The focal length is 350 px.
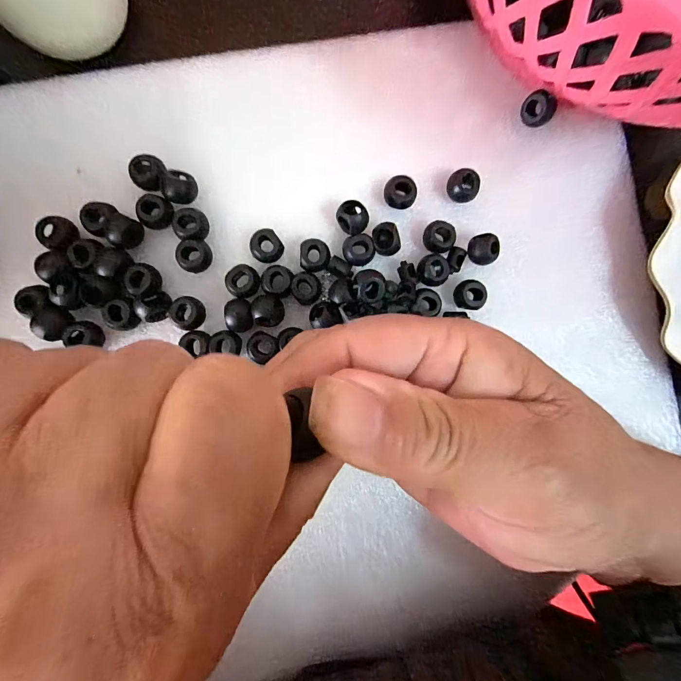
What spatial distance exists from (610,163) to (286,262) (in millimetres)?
203

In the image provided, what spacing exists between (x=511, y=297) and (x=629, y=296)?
0.071 meters

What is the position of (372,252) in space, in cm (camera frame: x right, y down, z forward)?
(1.8, -4.8, 19.0)

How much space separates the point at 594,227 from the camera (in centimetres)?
21.1

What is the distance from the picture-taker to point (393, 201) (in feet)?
0.639

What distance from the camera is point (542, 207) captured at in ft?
0.683

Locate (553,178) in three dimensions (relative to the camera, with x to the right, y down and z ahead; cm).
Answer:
(12.6, -9.6, 20.7)

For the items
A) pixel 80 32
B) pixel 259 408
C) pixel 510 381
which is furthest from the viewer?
pixel 80 32

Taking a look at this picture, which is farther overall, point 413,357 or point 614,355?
point 614,355

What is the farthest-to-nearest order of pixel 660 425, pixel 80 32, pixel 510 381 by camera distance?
pixel 660 425
pixel 80 32
pixel 510 381

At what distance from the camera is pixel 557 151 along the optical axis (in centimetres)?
20.6

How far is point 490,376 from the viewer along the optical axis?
0.095m

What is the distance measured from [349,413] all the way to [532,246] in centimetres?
18.9

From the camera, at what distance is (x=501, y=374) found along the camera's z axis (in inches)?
3.72

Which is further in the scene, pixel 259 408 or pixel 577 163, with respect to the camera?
pixel 577 163

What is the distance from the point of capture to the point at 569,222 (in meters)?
0.210

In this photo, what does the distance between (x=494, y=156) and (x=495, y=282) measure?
74 millimetres

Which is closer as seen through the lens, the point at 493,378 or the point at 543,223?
the point at 493,378

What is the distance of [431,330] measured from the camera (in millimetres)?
97

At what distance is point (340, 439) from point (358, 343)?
0.095 feet

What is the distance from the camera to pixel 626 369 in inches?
8.38

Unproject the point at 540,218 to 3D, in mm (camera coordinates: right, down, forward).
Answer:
(120, -73, 208)

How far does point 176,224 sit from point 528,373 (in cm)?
17.7
